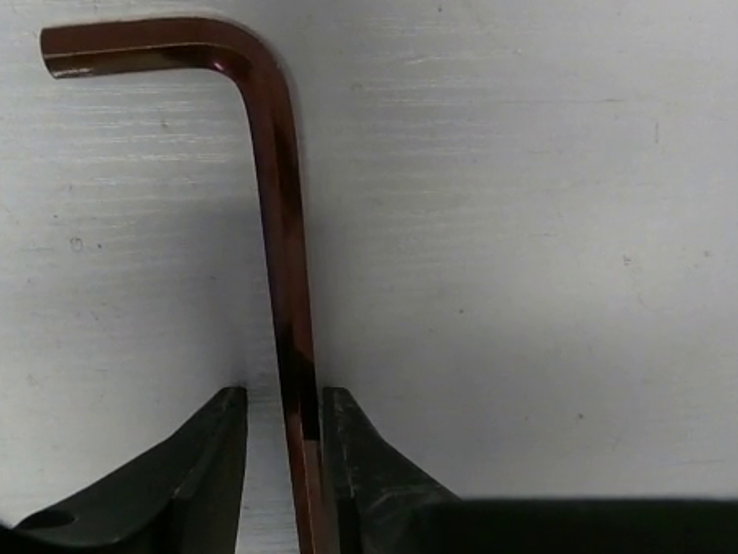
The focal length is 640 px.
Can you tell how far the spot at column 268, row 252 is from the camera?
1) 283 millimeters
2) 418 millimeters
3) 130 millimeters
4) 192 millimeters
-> 3
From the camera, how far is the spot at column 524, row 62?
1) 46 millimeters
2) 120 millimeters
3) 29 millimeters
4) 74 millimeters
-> 2
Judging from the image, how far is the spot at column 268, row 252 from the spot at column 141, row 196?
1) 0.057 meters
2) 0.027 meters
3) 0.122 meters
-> 2
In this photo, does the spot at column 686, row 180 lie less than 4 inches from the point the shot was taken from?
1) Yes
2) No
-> 2
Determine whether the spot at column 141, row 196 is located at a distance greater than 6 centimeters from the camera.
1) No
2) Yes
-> 2
